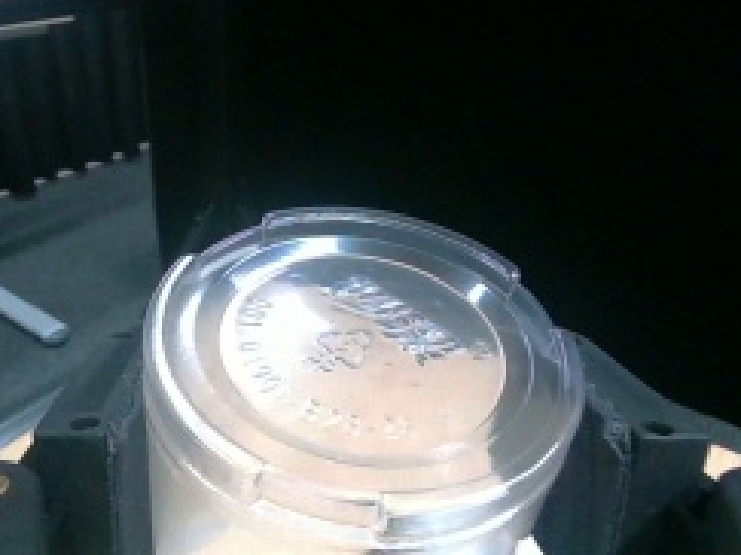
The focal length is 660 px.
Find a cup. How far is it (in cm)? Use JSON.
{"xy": [364, 376], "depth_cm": 8.1}
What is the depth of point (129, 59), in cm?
242.7
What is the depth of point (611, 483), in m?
0.08
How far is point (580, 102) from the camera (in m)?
0.95
